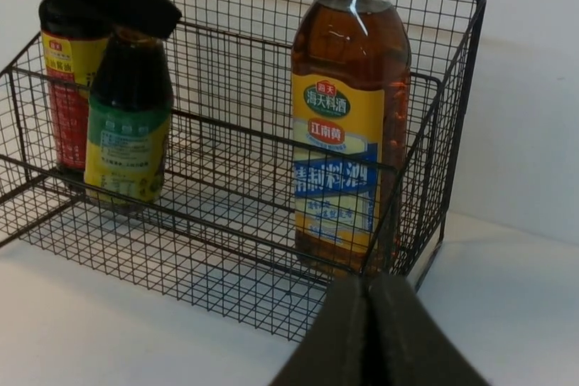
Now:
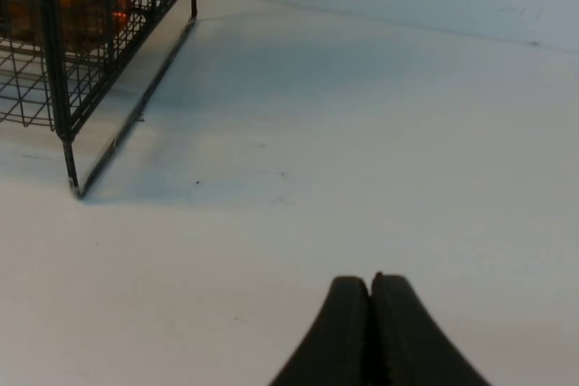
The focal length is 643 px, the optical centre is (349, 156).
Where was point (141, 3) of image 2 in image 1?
[406, 244]
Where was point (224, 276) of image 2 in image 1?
out of view
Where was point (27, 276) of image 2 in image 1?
out of view
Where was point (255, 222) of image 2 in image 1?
out of view
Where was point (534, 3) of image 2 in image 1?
out of view
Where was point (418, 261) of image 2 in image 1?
out of view
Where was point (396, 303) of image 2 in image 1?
on the gripper
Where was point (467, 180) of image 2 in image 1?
out of view
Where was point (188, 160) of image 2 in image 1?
hidden
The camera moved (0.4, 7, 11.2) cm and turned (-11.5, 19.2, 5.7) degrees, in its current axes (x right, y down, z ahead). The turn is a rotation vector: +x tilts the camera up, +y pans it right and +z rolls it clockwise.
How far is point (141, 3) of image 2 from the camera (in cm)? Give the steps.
In image 1: (406, 244)
Lens distortion: small
With the camera's turn undone = (406, 244) rotated by (11.5, -19.2, -5.7) degrees = (189, 119)
Parallax in y = 119 - 3 = 116 px
Pixels from centre = 119 - 156 = -37 px
Depth = (focal length * move down - pixels from centre * move ahead) / parallax = (643 * 7 - (-37) * 11.2) / 116 = (4501 - (-414.4)) / 116 = 4915.4 / 116 = 42.4 cm
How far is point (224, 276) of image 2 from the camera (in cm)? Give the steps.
In image 1: out of view, so can't triangulate
Depth by eye: about 31.9 cm
